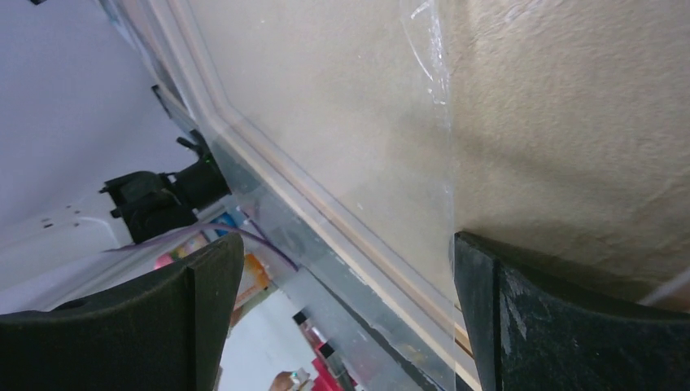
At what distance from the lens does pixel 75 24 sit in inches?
21.89

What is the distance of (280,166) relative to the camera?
301 mm

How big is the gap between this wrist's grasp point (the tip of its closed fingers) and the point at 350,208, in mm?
81

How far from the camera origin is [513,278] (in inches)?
3.71

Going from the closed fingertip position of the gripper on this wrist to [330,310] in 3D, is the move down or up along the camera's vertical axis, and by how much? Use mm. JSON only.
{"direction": "down", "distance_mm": 140}

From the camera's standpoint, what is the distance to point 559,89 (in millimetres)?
81

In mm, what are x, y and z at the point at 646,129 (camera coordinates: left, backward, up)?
(-61, -72, 15)

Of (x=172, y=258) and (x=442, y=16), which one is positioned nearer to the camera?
(x=442, y=16)

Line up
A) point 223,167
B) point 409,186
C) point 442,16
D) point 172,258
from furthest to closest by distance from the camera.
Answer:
point 172,258 > point 223,167 > point 409,186 > point 442,16

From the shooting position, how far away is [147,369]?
0.256 feet

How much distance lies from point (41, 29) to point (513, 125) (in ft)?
2.362

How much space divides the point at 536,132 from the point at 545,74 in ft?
0.053

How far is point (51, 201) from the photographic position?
64.7 centimetres

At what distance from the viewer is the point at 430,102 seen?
11.7 cm

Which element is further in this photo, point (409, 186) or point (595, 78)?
point (409, 186)

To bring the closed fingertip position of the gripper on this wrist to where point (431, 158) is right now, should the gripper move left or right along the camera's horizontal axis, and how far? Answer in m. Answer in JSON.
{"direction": "right", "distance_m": 0.032}

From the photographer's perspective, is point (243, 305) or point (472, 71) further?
point (243, 305)

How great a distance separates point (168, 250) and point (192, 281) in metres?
0.841

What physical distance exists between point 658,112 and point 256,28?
178 mm

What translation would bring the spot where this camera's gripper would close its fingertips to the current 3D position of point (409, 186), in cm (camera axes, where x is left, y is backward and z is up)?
(-2.7, -0.7, 2.2)

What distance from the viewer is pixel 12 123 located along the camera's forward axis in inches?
22.11

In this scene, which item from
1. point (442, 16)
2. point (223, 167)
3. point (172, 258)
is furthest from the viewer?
point (172, 258)

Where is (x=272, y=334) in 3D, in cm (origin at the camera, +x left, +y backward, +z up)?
(49.4, -218.6, -82.3)

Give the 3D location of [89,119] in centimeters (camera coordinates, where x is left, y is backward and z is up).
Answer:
(47.1, -62.8, 14.8)

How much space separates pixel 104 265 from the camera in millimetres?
775

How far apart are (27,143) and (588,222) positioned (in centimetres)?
78.8
